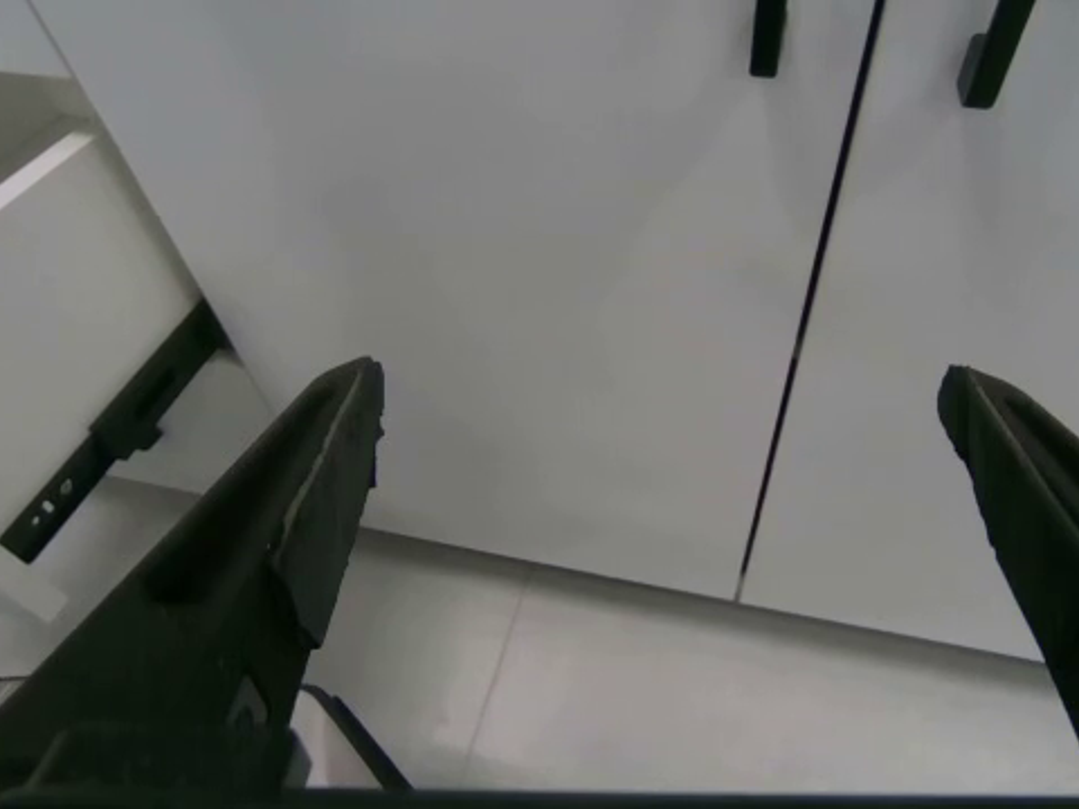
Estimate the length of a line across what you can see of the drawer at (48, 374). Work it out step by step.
Actual span ≈ 26.4 cm
Edges: (48, 131), (48, 616)
Span in the image = 616 - 131 = 485 px
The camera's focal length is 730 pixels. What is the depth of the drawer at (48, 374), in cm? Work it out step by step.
Distance from the camera = focal length · actual span / span in the image = 730 · 26.4 / 485 = 39.7 cm
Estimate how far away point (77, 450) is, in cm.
40.5
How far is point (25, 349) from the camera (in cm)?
36.9
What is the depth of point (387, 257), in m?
0.400
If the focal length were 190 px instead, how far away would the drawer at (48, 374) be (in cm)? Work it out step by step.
Distance from the camera = focal length · actual span / span in the image = 190 · 26.4 / 485 = 10.3 cm
